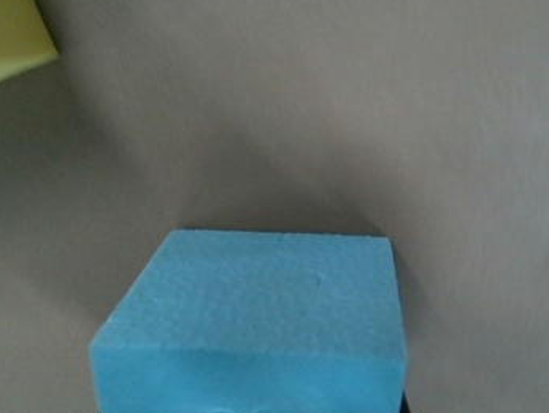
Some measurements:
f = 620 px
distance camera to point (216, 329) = 12 centimeters
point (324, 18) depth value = 15 centimeters
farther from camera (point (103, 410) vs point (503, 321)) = Point (503, 321)
